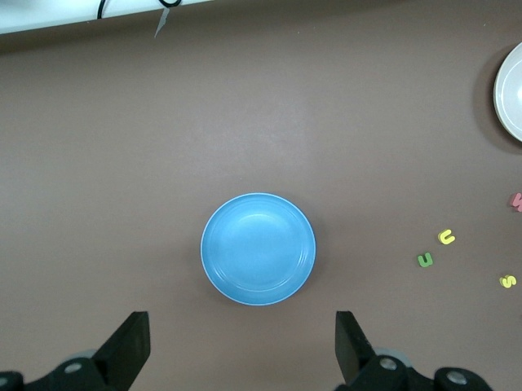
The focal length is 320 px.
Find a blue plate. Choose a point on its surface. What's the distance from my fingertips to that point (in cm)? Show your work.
Where the fingertips would meet: pixel (243, 318), depth ~ 16.4 cm
Blue plate: pixel (258, 240), depth ~ 56.3 cm
Forward = object depth - fingertip depth = 56.3 - 16.4 = 39.9 cm
Right of the fingertips ~ 0.1 cm
Down from the fingertips ~ 1.2 cm
Straight-line distance = sqrt(forward**2 + right**2 + down**2) = sqrt(39.9**2 + 0.1**2 + 1.2**2) = 39.9 cm
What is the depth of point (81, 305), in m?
0.568
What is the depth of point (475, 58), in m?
0.555
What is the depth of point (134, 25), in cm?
54.1
